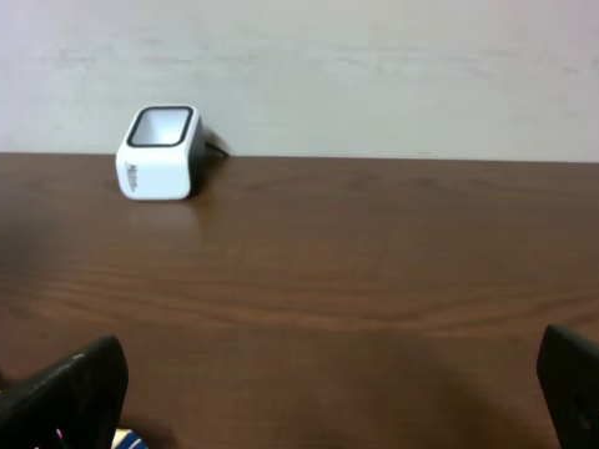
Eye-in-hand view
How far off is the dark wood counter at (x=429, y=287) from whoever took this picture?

0.353 m.

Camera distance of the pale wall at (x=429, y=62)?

0.517 m.

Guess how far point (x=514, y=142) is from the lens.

I'd say 0.554 m.

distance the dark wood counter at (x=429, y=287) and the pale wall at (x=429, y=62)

It's about 0.318 m.

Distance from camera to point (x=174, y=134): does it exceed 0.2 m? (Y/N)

Y

